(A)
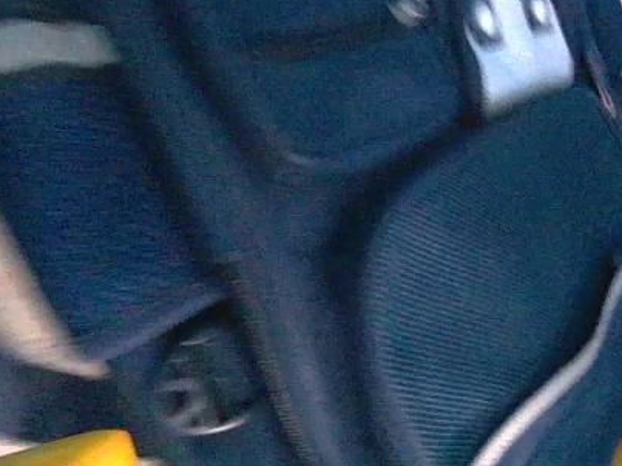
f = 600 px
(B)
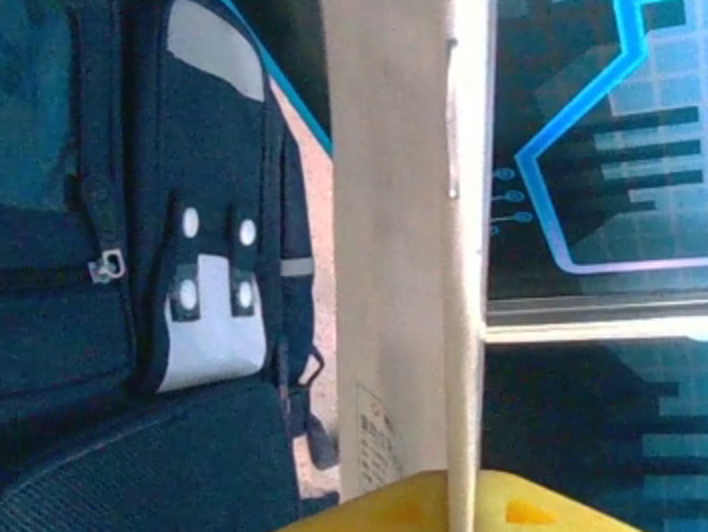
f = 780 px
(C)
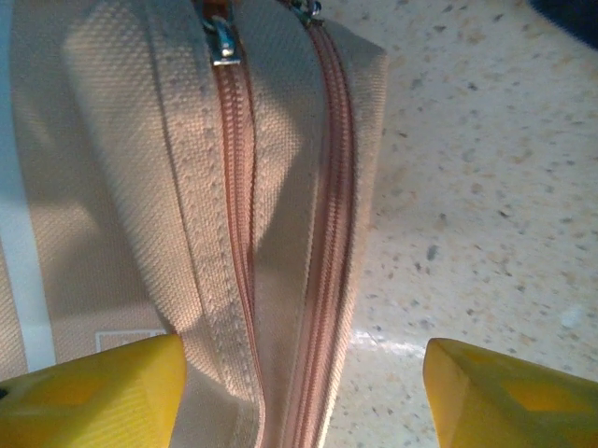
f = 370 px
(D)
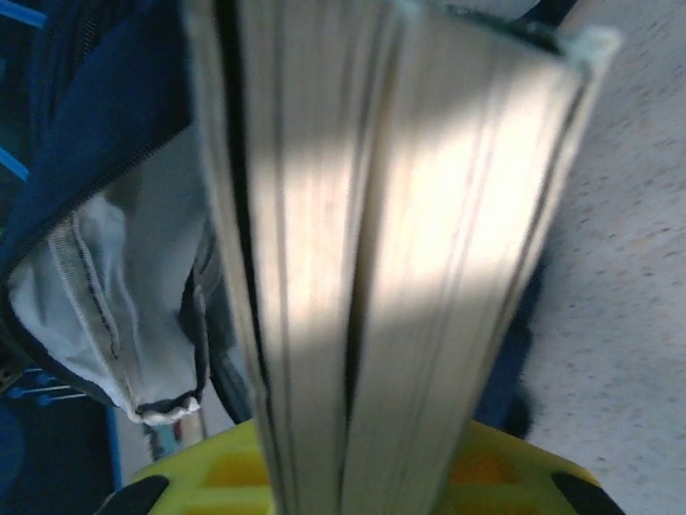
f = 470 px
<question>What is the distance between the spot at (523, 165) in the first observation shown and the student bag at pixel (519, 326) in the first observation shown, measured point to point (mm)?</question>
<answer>67 millimeters</answer>
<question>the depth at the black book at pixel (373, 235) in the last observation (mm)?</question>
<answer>47 millimeters</answer>
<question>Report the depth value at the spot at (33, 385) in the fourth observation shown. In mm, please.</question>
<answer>797 millimeters</answer>
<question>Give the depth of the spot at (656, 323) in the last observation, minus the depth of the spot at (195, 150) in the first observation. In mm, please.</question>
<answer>56 millimeters</answer>
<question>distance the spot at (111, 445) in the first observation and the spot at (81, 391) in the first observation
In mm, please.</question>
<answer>123 millimeters</answer>
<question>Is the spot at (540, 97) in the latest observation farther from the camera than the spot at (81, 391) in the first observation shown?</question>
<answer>nope</answer>
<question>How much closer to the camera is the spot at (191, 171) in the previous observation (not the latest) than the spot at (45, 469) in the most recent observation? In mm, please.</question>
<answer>684 millimeters</answer>
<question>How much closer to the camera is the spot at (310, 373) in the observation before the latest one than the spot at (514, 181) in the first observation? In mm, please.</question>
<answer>139 millimeters</answer>
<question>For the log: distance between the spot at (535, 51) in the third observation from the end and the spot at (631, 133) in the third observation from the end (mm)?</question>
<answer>122 millimeters</answer>
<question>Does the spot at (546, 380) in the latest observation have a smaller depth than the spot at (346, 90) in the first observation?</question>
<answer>nope</answer>
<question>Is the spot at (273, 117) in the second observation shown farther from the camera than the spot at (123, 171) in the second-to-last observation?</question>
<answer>yep</answer>
